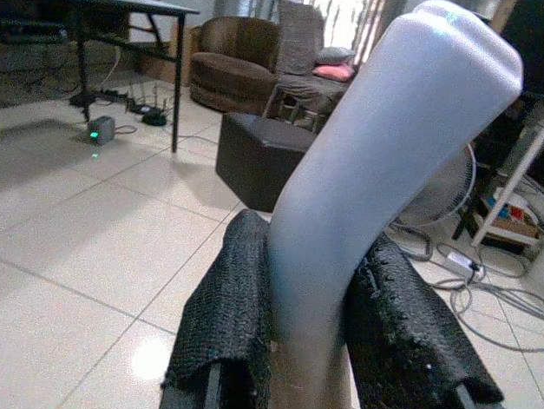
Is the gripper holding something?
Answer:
Yes, a pale handle-like object is held between its fingers.
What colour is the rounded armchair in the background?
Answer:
The armchair is brown.
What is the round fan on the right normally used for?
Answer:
It is used for blowing air to keep people or a room cool.
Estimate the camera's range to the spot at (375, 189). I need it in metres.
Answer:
0.067 metres.
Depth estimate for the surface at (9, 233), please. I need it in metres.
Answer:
1.019 metres.
